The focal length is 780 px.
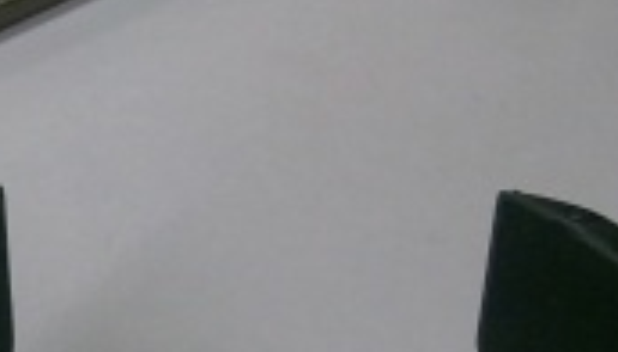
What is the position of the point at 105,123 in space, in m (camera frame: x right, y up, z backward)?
(-0.056, 0.014, -0.211)

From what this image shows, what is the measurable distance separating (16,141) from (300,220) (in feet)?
0.26

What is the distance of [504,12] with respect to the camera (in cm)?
30.4

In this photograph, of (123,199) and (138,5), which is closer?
(123,199)

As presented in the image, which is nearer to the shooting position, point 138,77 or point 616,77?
point 138,77

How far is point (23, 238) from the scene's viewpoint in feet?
0.59

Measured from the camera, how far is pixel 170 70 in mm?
231

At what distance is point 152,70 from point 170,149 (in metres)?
0.03

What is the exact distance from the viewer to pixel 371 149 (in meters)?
0.24

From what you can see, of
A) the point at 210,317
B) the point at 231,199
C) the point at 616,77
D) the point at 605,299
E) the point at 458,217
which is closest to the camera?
the point at 605,299

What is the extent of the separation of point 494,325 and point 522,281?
1.1 cm

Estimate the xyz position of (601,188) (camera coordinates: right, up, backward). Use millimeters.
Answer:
(89, -5, -262)

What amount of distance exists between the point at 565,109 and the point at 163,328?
165mm

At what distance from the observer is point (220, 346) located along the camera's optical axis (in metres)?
0.18

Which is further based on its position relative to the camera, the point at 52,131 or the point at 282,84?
the point at 282,84

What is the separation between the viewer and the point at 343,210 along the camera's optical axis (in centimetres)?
22.0

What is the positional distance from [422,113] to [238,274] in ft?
0.30

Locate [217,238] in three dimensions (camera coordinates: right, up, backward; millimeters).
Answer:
(-24, -16, -200)

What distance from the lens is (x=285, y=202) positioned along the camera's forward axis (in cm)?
21.5

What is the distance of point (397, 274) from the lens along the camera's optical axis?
21.4 centimetres

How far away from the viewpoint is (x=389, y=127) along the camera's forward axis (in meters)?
0.25

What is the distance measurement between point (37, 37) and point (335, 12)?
102 mm

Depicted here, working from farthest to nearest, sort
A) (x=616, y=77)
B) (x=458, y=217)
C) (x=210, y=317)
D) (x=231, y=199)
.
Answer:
1. (x=616, y=77)
2. (x=458, y=217)
3. (x=231, y=199)
4. (x=210, y=317)
